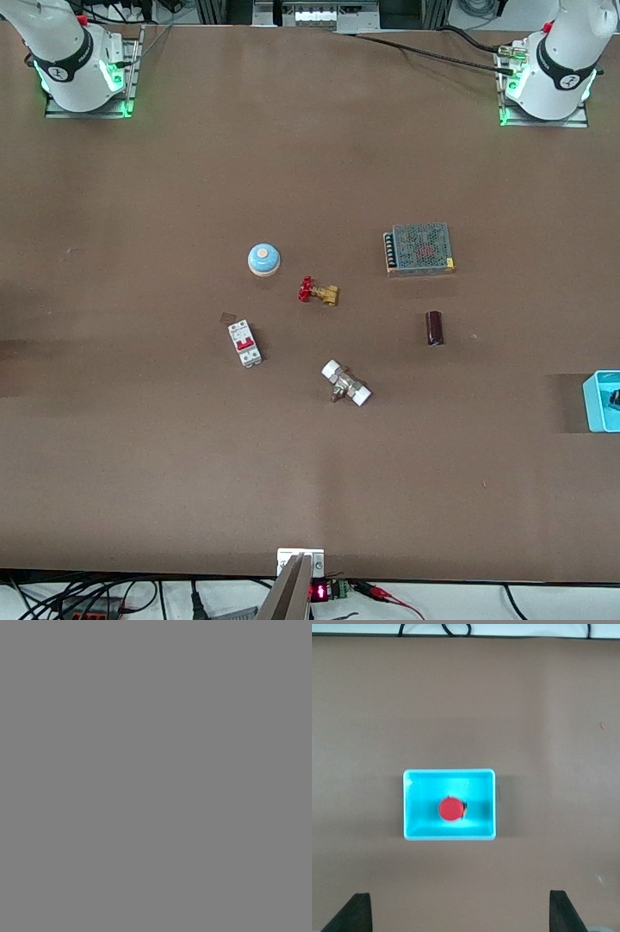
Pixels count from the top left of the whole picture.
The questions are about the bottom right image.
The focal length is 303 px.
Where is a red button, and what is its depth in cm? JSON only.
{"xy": [451, 809], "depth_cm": 46.5}
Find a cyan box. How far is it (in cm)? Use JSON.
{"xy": [409, 807], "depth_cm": 49.6}
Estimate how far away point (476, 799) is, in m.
0.54
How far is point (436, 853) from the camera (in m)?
0.54
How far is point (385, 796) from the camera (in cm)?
54.6
